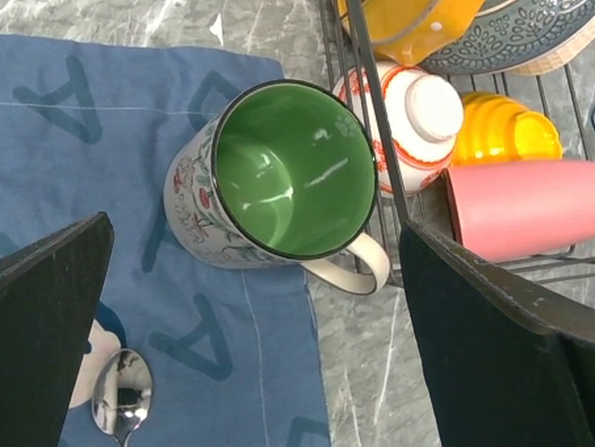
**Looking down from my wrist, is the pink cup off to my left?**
Nope

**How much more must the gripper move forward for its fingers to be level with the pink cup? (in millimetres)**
128 mm

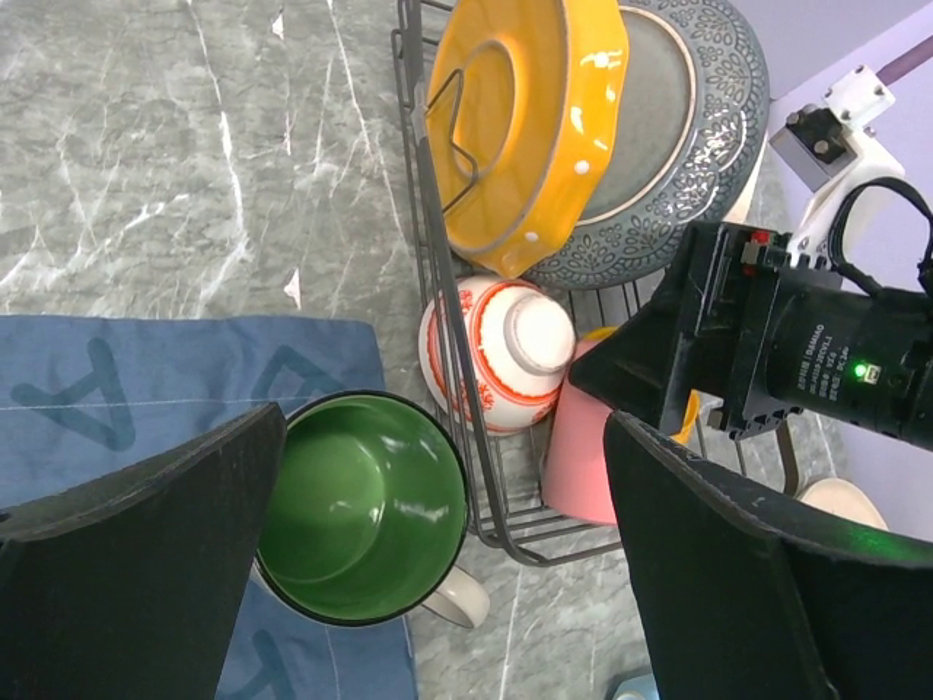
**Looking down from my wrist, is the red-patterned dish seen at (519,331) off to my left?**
Nope

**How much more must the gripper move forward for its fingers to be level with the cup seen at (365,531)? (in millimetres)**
53 mm

